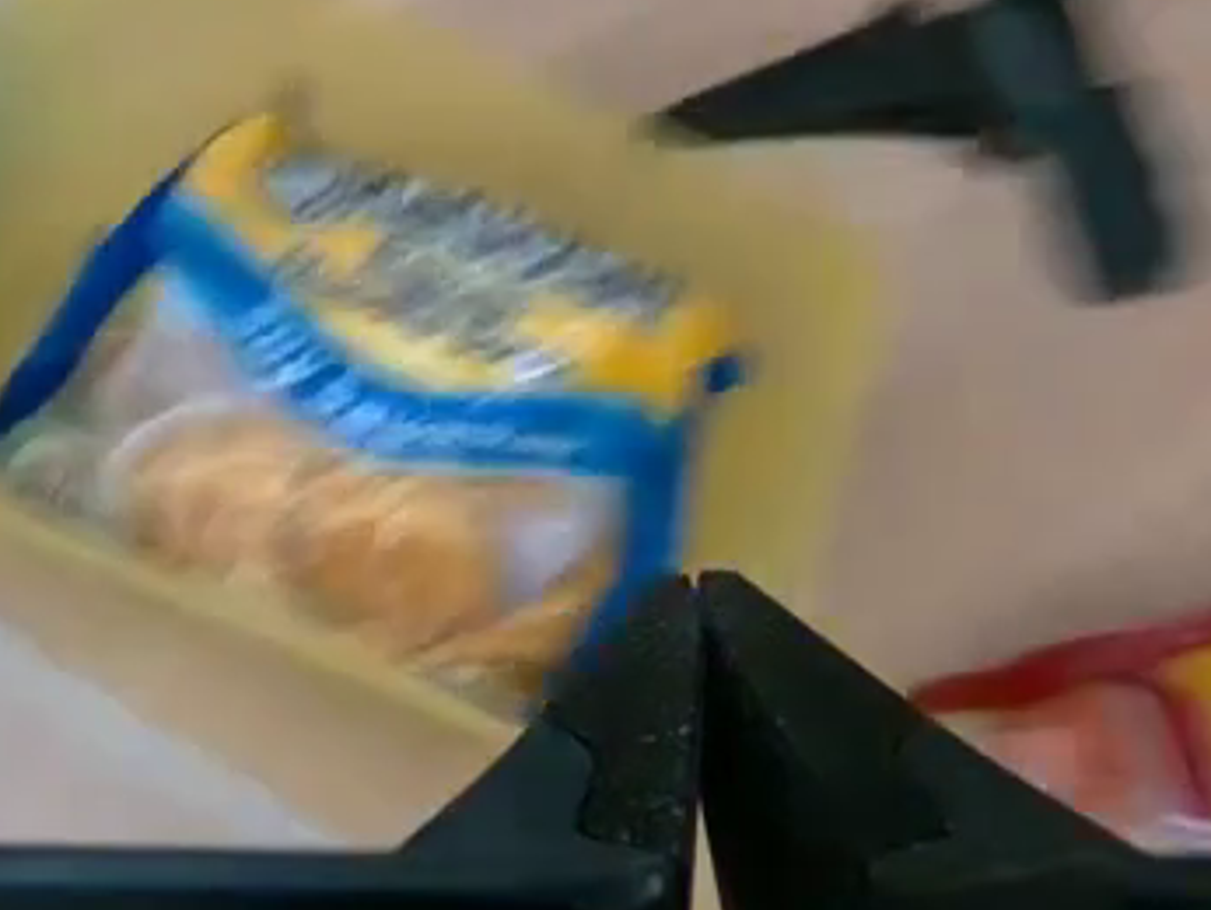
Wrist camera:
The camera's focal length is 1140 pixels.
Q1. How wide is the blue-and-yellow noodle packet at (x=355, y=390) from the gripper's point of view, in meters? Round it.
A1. 0.10 m

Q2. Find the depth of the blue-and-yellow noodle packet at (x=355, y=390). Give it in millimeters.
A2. 236 mm

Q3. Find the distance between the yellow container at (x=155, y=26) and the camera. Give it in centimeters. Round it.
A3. 25 cm

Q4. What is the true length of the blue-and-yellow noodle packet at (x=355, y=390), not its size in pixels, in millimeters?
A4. 139 mm

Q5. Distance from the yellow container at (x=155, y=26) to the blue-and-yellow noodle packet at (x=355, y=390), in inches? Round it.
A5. 4 in

